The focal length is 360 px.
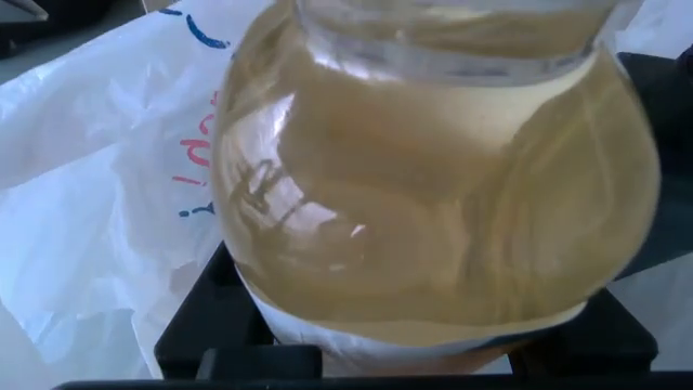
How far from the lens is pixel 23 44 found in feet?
3.623

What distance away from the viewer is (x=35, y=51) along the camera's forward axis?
1.141 meters

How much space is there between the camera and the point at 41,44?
3.757 ft

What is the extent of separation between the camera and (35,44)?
1130mm
